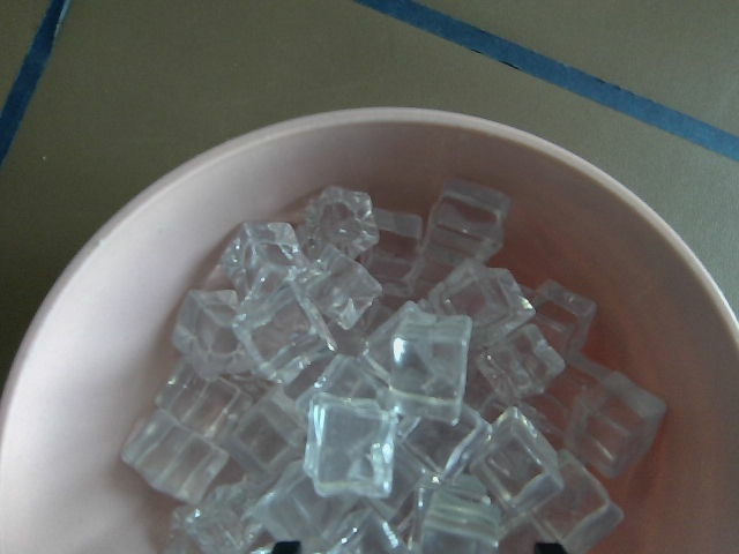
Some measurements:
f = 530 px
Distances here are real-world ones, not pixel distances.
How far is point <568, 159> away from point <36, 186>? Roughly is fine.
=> 0.22 m
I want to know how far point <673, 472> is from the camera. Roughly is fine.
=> 0.17 m
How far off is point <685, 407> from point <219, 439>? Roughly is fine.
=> 0.15 m
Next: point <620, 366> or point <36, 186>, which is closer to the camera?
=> point <620, 366>
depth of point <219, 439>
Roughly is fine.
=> 0.18 m
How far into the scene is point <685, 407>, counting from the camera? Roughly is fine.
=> 0.16 m
